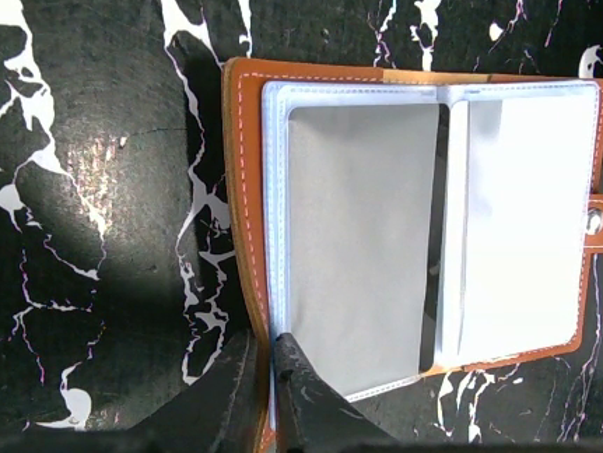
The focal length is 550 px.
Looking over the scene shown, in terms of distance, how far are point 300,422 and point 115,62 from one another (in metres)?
0.092

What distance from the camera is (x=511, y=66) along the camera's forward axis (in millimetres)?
199

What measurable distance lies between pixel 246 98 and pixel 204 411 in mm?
72

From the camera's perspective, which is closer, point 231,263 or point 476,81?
point 231,263

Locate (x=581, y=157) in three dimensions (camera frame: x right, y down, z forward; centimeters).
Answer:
(9.6, -2.4, 19.6)

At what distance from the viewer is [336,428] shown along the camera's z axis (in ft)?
0.269

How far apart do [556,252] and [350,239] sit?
0.292ft

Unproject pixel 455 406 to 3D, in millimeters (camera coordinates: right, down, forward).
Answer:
(61, 72, 216)

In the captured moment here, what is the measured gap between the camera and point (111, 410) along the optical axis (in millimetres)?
138

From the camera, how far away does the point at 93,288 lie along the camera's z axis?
13.1cm

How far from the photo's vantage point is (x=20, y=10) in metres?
0.115

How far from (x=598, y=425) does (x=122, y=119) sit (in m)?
0.280

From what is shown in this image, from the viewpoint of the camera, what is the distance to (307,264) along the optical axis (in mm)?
147

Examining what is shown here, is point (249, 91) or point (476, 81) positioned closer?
point (249, 91)

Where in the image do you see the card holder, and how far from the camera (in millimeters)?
[521, 213], 187 millimeters

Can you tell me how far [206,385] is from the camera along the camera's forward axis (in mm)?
100

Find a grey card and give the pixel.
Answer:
(360, 234)

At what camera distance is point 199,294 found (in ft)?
0.482

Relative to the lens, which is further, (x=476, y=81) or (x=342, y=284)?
(x=476, y=81)
